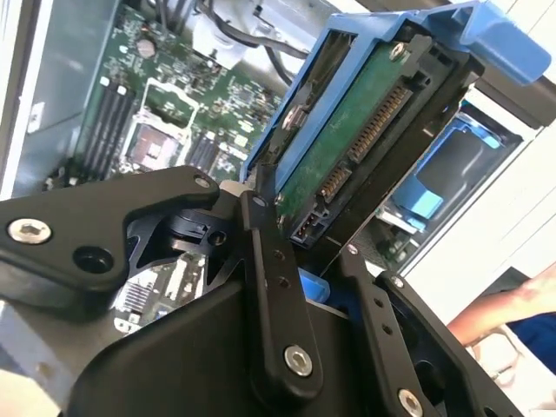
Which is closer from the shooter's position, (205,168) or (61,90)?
(61,90)

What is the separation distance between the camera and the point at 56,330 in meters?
0.061

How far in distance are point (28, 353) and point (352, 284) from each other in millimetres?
80

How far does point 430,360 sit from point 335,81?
0.101m

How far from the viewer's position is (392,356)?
0.261ft

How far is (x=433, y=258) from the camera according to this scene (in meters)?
0.604

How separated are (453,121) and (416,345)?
31.5cm

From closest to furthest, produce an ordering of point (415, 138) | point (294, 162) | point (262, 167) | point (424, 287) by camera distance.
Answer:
1. point (415, 138)
2. point (294, 162)
3. point (262, 167)
4. point (424, 287)

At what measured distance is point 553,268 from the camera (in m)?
0.792

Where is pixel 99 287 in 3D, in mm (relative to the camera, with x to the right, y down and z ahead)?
(-32, 15, 62)

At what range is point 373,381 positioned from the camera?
7.4 cm

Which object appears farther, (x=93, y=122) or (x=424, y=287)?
(x=424, y=287)

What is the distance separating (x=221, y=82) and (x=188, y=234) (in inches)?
14.46

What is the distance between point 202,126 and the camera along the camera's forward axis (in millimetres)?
456

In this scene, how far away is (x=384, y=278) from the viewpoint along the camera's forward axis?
11.8 centimetres

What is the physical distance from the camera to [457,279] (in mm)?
635

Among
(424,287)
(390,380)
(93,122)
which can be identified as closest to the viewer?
(390,380)

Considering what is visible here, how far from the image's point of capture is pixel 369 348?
0.081 metres

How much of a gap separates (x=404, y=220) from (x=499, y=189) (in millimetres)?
288

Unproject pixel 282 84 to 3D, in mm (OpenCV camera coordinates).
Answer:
(8, -158, 444)

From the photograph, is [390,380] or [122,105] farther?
[122,105]

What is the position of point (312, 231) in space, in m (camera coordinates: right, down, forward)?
(0.012, 0.008, 0.117)
